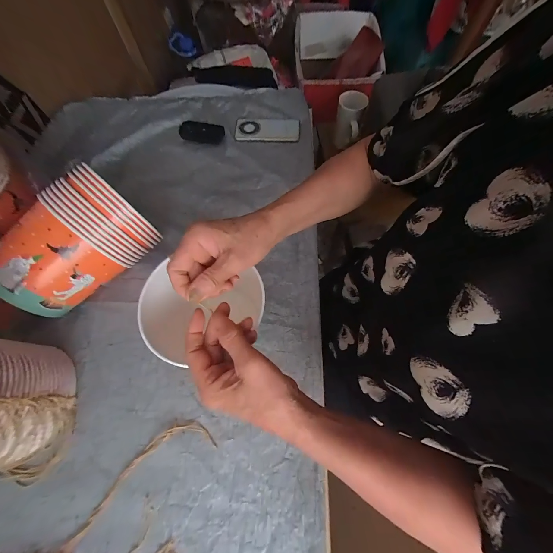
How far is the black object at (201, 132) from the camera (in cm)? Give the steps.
Opposite edges: (178, 130), (224, 136)
Actual span ~ 12.0 cm
Span in the image = sqrt((224 - 178)**2 + (136 - 130)**2) = 46 px
Focal length ~ 250 px
Depth = focal length * actual span / span in the image = 250 * 12.0 / 46 = 65.2 cm
